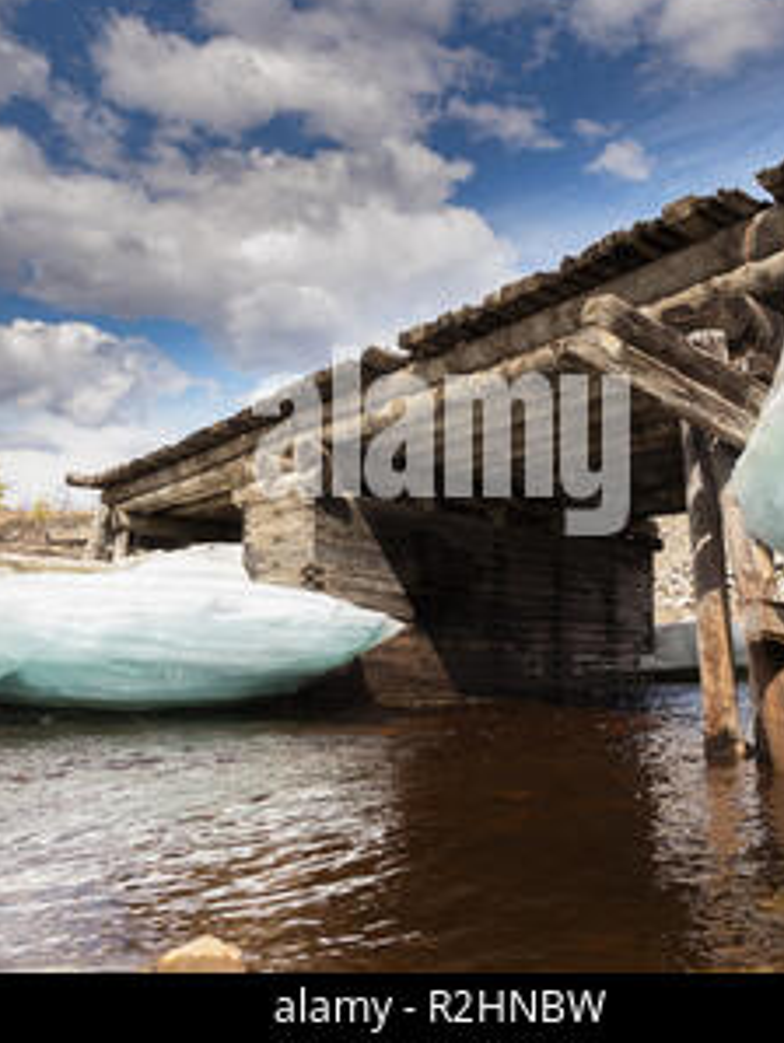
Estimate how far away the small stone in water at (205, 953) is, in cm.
164.0
